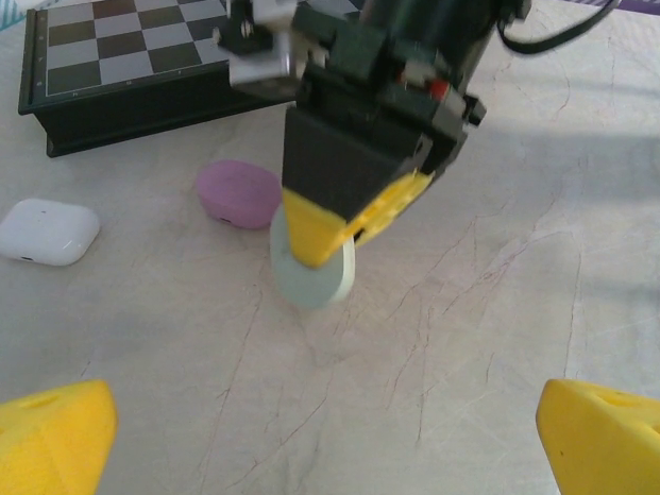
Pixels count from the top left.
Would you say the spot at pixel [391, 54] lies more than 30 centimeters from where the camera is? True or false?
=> False
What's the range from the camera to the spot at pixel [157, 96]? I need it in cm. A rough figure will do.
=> Approximately 33 centimeters.
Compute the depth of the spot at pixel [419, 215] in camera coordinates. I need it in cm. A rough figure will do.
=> Estimated at 29 centimeters.
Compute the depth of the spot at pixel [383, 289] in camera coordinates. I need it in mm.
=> Maybe 255 millimeters.
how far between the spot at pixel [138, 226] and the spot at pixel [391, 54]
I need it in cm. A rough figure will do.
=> Best guess: 21 centimeters.
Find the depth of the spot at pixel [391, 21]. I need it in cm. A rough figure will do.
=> Around 16 centimeters.
